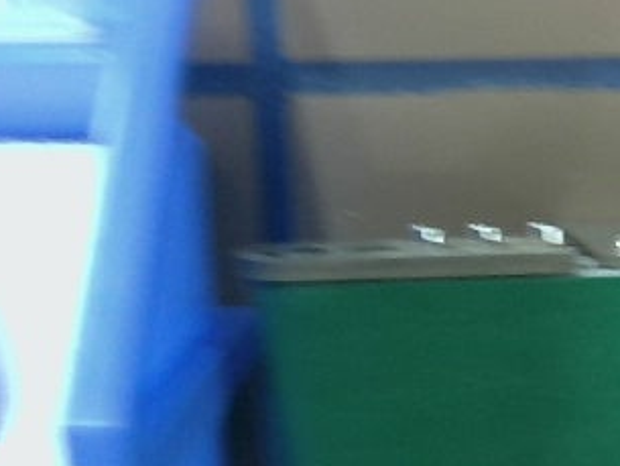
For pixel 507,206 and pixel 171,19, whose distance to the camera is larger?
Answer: Pixel 507,206
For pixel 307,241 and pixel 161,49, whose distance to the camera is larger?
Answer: Pixel 307,241
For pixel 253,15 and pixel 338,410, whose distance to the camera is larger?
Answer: Pixel 253,15
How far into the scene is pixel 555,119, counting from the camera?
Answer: 28.1 centimeters
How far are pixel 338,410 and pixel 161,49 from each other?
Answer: 9.3 centimeters
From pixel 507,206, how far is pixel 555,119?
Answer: 3.0 centimeters
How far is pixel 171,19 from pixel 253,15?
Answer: 7.0 centimeters
